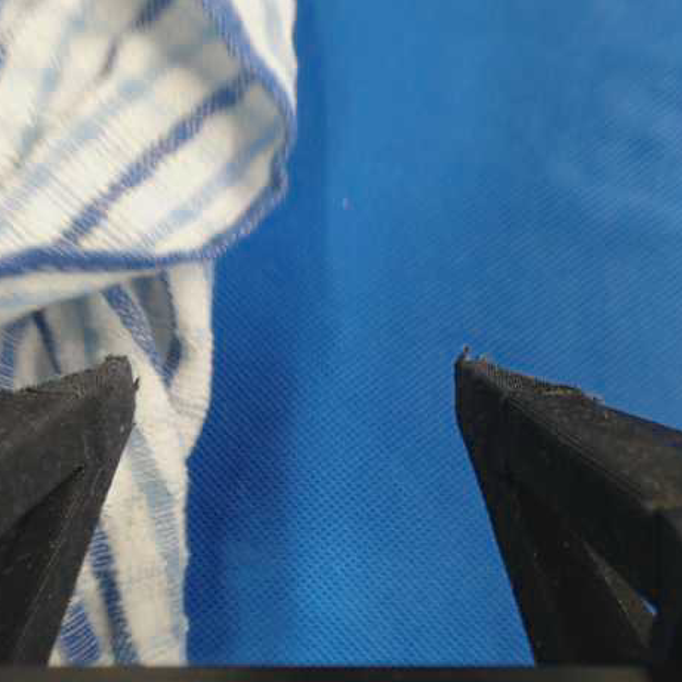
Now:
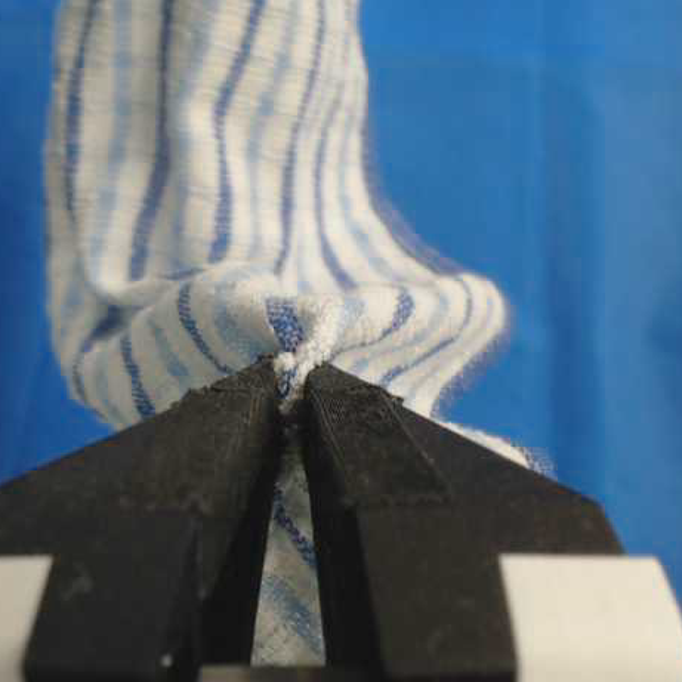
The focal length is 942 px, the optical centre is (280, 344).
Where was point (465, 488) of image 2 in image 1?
on the gripper
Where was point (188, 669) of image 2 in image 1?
on the gripper
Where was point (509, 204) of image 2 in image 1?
out of view
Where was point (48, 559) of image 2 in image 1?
on the gripper
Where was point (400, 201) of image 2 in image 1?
out of view
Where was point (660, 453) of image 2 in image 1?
out of view
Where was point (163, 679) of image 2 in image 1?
on the gripper
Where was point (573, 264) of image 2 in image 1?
out of view
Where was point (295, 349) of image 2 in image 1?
moved
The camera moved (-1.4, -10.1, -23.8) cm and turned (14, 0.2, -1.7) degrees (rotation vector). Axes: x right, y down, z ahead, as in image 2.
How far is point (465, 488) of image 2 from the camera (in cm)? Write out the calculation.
Match in image 1: it moves with the camera, so can't triangulate
Estimated depth ≈ 9.7 cm
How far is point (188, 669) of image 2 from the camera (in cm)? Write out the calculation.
Match in image 1: it moves with the camera, so can't triangulate
Estimated depth ≈ 8.6 cm
